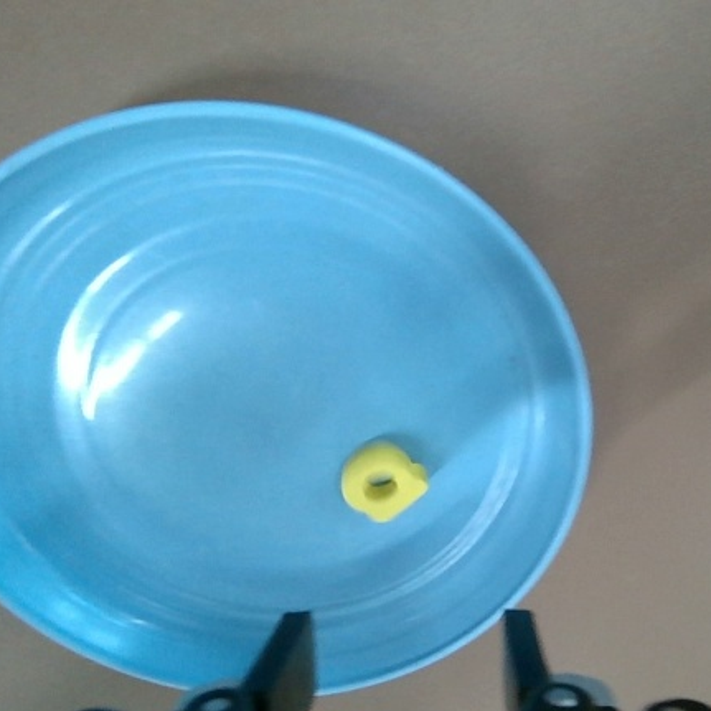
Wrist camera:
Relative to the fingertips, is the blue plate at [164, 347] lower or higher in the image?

Higher

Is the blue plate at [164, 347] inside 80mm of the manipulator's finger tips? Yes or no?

No

